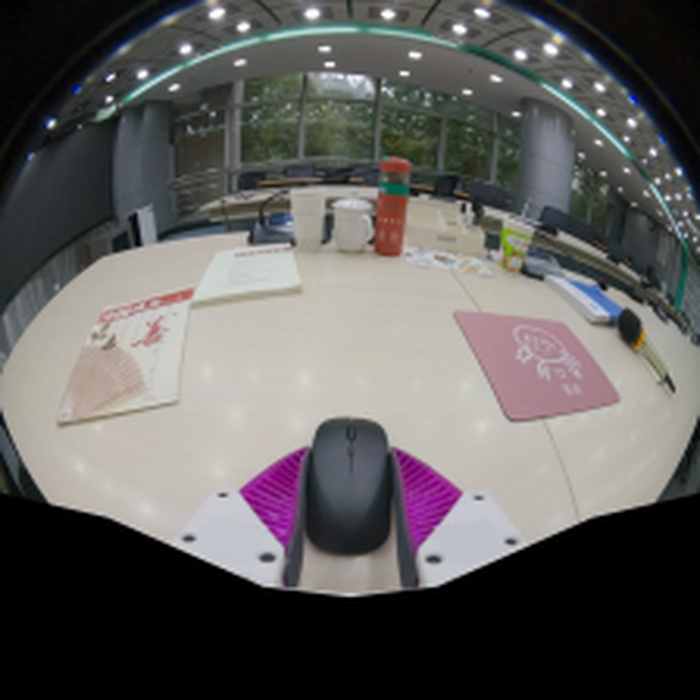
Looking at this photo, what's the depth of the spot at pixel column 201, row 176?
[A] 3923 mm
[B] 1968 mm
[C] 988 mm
[A]
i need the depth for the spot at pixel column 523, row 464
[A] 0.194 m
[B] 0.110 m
[A]
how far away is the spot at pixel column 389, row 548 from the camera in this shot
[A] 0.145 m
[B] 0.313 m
[A]
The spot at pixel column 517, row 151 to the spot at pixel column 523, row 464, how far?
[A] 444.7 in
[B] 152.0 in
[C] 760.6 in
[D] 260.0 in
[D]
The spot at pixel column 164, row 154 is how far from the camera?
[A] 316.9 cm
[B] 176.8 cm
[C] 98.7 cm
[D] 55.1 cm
[A]
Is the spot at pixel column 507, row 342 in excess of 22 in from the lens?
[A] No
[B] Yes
[A]
